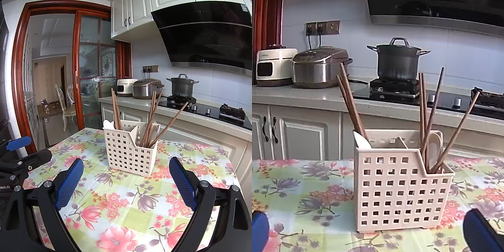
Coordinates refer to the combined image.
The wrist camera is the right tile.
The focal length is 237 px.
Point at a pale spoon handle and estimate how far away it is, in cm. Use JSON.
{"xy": [434, 142], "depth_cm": 38.7}
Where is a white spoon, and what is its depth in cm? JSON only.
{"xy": [360, 139], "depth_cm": 31.2}
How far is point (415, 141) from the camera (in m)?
0.39
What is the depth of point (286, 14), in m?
1.46
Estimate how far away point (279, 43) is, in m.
1.55
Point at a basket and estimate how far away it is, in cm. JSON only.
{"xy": [401, 192], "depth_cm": 33.9}
